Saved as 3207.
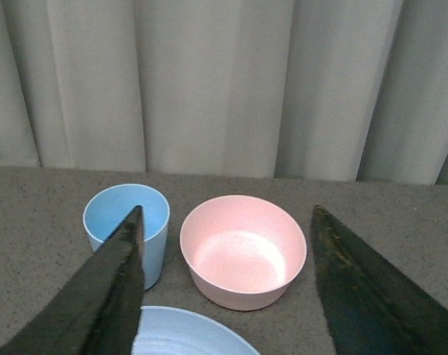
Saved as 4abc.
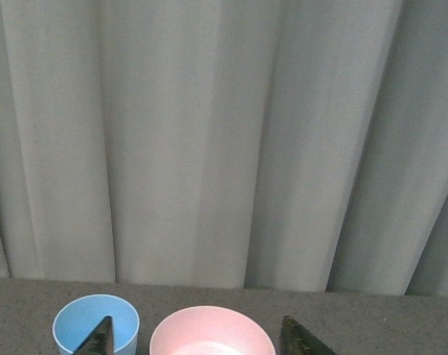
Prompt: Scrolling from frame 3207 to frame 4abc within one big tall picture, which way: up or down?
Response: up

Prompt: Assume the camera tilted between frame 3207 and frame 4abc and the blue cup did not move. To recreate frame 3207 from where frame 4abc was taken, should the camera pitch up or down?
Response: down

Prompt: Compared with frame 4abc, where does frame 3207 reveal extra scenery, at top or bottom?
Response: bottom

